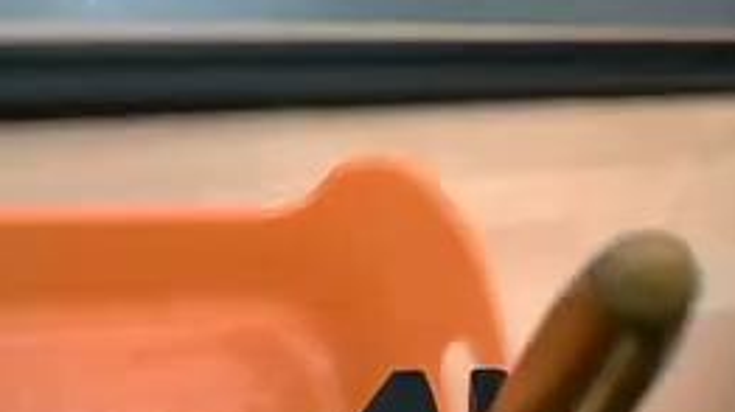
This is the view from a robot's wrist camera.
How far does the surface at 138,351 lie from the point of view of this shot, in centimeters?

around 27cm

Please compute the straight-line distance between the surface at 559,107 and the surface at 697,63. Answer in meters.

around 0.08m

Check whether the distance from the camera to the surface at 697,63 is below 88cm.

yes

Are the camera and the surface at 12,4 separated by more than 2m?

no

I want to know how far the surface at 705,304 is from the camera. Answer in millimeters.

around 371mm

